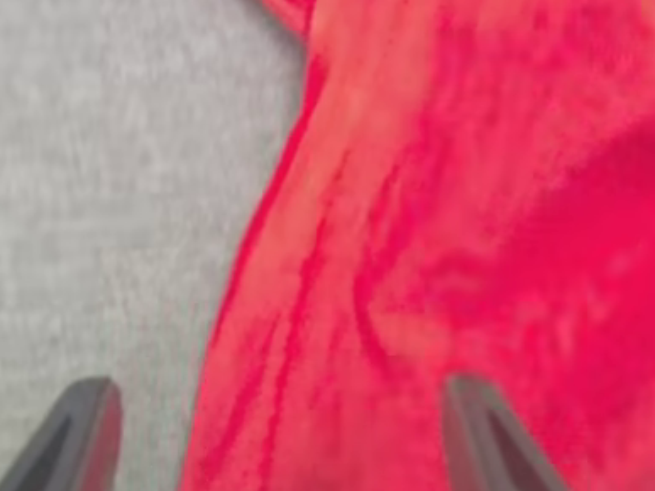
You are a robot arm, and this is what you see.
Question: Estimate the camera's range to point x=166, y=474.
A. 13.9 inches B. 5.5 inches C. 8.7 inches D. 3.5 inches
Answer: B

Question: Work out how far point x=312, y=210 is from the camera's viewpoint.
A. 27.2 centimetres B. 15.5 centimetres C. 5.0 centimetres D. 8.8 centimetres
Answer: B

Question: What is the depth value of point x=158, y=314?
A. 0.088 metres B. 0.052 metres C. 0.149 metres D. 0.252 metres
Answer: C

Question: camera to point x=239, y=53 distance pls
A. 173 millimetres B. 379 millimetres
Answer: A

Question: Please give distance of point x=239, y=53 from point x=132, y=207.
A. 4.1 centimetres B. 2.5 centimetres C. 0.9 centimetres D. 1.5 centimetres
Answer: A

